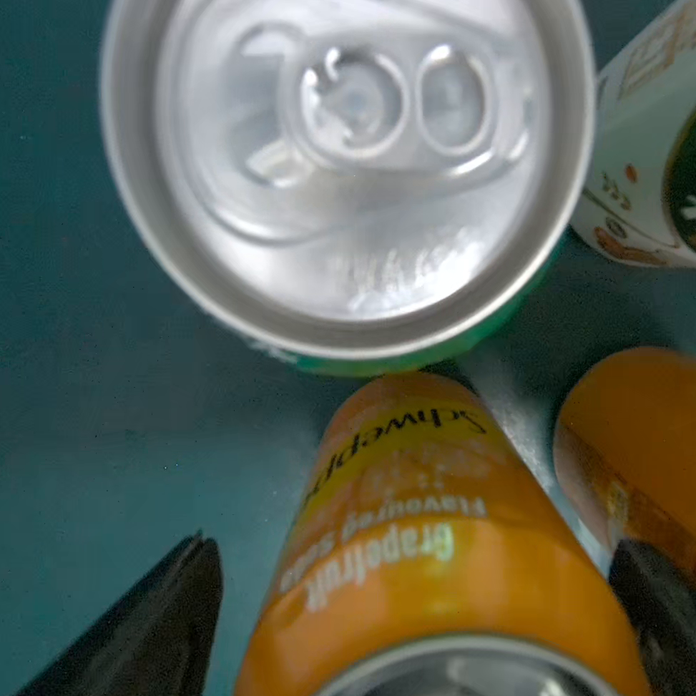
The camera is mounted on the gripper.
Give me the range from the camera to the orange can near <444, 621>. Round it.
6 cm
